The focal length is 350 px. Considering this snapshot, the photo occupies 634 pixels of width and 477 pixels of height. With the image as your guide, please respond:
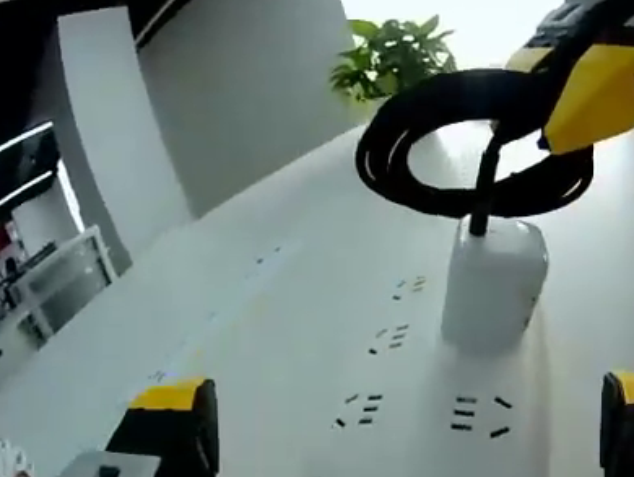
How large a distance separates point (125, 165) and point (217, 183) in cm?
117.6

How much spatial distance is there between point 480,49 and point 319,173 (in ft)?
5.71

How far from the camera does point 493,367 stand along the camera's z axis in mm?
122

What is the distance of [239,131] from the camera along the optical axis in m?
2.93

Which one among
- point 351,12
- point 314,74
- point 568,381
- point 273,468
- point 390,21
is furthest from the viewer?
point 314,74

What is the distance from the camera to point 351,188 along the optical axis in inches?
23.84

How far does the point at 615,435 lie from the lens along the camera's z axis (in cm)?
5.2

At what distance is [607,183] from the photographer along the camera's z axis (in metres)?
0.25

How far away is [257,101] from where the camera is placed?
2.71m

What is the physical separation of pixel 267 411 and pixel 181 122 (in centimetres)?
358.4

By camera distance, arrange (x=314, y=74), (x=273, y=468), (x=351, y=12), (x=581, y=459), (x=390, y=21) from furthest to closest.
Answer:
(x=314, y=74) → (x=351, y=12) → (x=390, y=21) → (x=273, y=468) → (x=581, y=459)

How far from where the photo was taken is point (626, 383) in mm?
64

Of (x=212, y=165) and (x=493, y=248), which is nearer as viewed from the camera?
(x=493, y=248)

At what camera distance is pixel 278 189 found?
0.88m

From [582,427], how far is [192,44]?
353.0 centimetres

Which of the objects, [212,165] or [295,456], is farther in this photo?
[212,165]

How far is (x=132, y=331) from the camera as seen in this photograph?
0.41 metres

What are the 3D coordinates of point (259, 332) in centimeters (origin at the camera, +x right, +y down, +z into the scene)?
(-5.2, 8.0, 28.7)

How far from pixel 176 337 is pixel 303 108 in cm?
245.7

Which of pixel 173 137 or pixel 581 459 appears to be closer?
pixel 581 459

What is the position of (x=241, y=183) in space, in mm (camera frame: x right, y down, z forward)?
(-734, -510, 3207)

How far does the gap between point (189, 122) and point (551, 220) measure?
349.8 cm

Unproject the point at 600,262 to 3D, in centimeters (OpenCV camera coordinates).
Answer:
(18.5, 1.9, 17.1)
